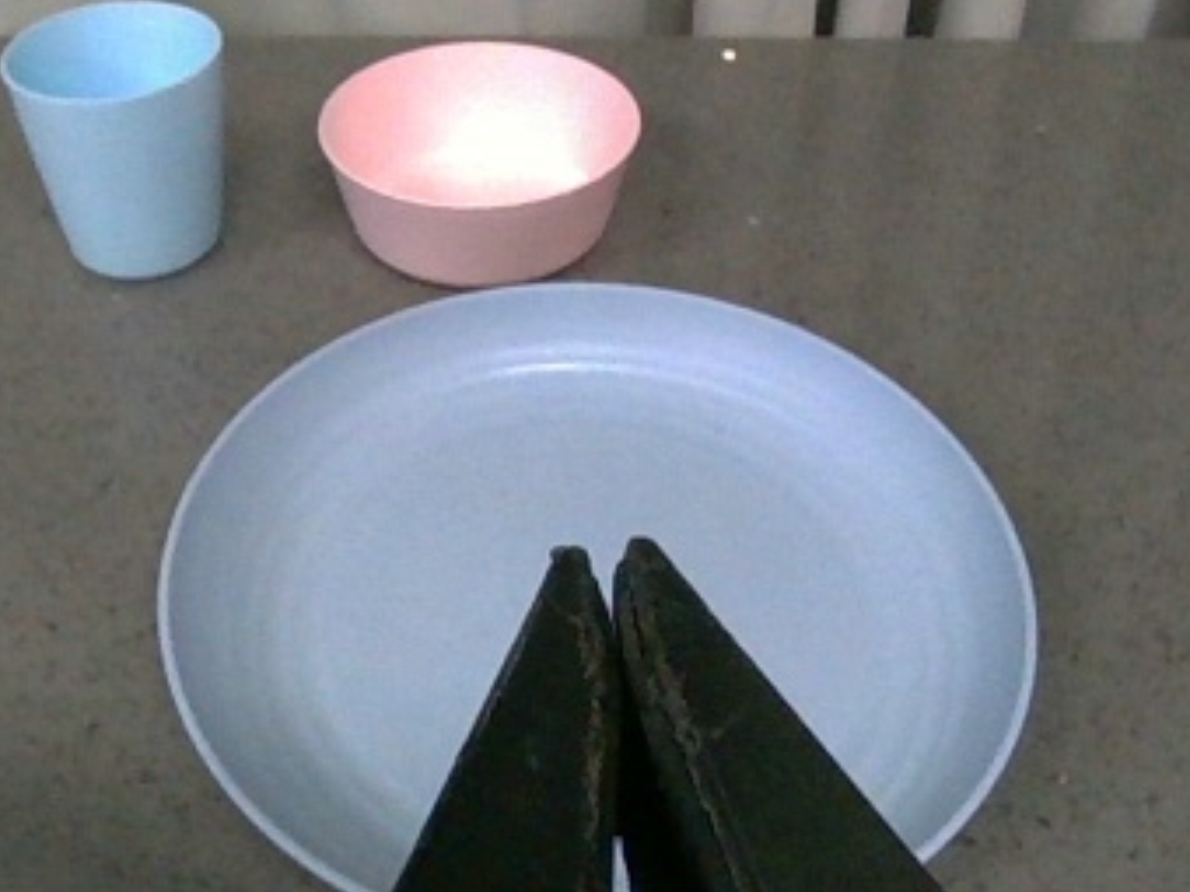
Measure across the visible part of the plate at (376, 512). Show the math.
Physical size ≈ 22.2 cm
Opposite edges: (158, 621), (1019, 545)
Size in the image = √((1019 - 158)² + (621 - 545)²) = 864 px
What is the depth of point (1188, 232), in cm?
54.0
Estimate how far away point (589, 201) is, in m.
0.493
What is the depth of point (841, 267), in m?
0.522
